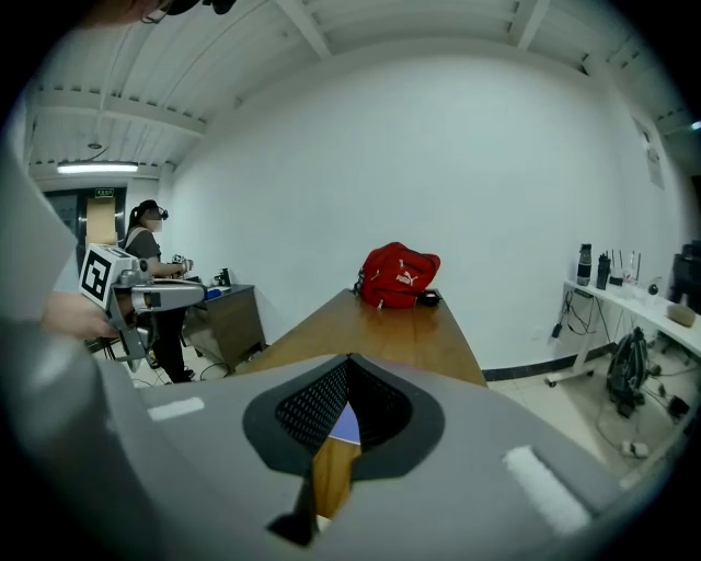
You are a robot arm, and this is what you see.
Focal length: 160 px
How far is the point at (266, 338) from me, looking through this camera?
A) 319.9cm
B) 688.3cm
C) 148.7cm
C)
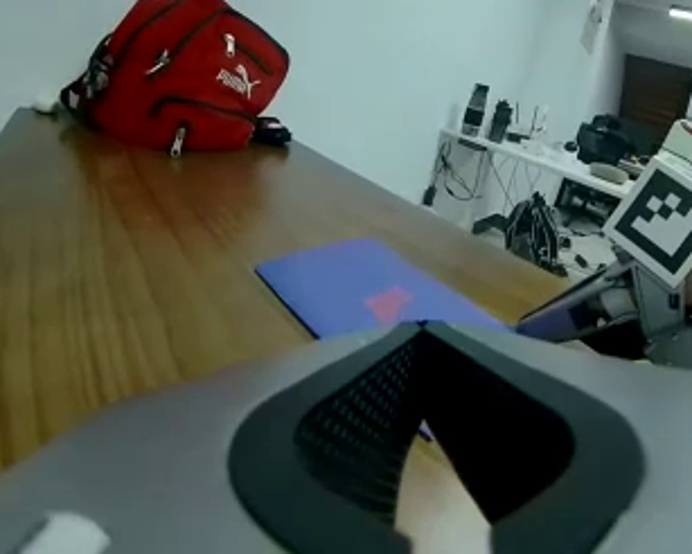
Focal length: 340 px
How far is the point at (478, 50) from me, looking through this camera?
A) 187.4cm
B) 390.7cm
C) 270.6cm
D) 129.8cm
D)
